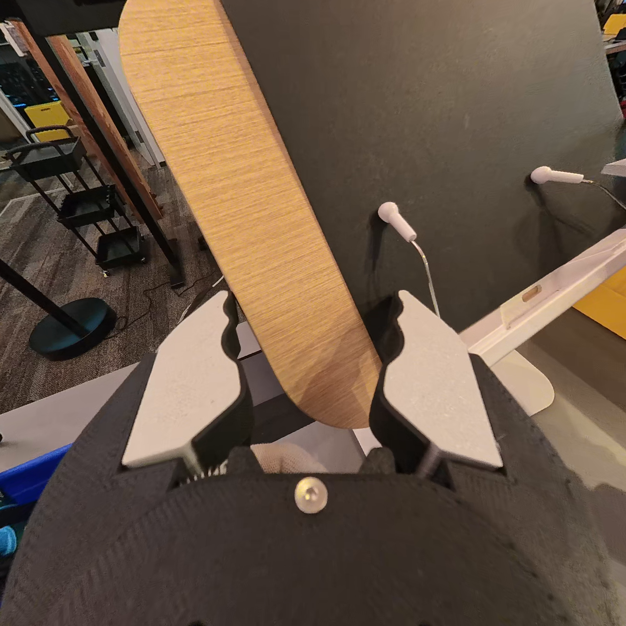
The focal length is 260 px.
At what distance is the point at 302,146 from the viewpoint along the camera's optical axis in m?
0.128

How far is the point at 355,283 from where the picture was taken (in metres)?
0.134

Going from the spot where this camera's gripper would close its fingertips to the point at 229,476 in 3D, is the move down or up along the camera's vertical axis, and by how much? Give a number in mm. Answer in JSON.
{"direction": "down", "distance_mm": 43}

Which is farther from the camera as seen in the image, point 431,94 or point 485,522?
point 431,94

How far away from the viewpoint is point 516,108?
6.67 inches

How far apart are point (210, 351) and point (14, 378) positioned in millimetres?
1865

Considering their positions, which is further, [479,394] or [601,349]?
[601,349]

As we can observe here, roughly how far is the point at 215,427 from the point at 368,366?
8.8 cm

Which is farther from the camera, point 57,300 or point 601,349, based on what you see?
point 57,300

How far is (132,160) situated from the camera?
195.4 cm

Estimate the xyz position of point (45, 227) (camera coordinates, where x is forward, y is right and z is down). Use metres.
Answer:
(2.321, -2.361, -0.759)

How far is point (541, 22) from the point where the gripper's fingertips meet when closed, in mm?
242

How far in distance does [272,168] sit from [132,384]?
10.7 centimetres

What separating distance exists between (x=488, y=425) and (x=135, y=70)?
0.182 meters

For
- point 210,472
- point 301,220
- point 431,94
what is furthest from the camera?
point 431,94

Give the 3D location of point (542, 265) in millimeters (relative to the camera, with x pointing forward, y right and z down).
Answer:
(174, 152, -31)

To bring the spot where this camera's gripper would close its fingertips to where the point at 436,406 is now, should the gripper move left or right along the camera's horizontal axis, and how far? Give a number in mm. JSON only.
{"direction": "right", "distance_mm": 32}

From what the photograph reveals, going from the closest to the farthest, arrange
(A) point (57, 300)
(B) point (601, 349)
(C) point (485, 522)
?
(C) point (485, 522), (B) point (601, 349), (A) point (57, 300)

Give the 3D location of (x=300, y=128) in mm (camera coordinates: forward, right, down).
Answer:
(128, -6, -90)

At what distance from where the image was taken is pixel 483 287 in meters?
0.158

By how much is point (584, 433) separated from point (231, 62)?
415 mm

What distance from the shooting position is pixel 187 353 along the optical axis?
0.283 ft

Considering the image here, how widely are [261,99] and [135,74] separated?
0.052m

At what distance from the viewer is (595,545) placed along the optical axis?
0.046m

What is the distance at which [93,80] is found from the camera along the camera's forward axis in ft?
9.483

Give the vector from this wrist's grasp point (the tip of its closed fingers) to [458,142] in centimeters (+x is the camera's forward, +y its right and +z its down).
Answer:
(1.2, 8.6, -9.0)

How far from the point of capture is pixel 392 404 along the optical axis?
0.070 meters
